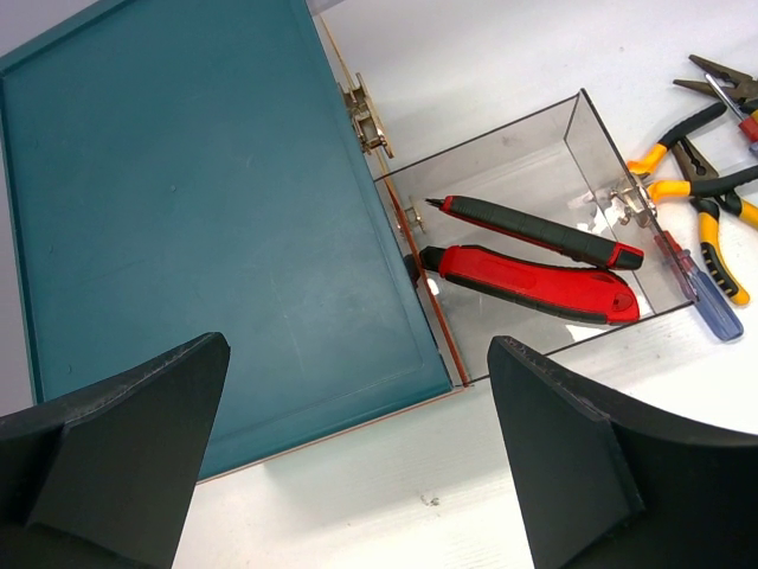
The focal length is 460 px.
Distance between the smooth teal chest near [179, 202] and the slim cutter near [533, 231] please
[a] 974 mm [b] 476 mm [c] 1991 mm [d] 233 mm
d

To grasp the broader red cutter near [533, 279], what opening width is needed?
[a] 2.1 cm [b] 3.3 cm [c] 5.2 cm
b

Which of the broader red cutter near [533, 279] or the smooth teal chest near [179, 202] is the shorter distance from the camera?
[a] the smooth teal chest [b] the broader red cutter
a

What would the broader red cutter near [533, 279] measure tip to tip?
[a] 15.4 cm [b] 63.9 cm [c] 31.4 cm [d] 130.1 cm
a

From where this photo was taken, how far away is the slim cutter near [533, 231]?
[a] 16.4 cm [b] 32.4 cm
b

